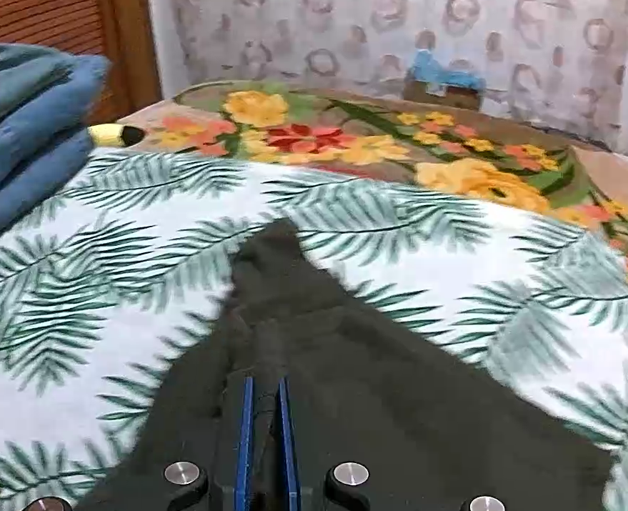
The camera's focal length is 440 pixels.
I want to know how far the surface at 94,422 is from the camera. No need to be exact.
About 171 mm.
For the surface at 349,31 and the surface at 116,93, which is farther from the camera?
The surface at 349,31.
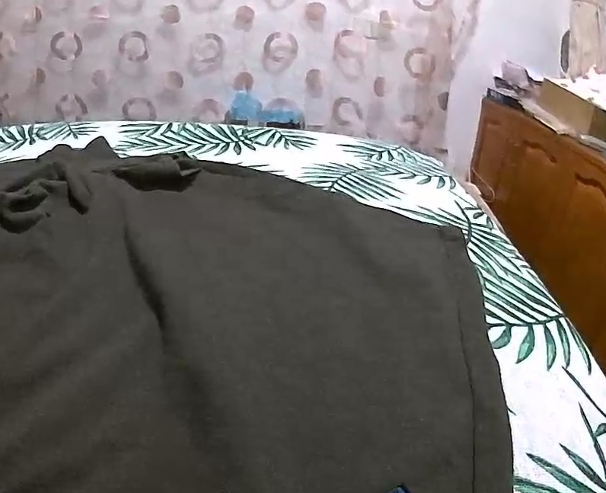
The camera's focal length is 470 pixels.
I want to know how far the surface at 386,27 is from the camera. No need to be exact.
About 1823 mm.
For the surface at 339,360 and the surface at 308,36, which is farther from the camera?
The surface at 308,36.
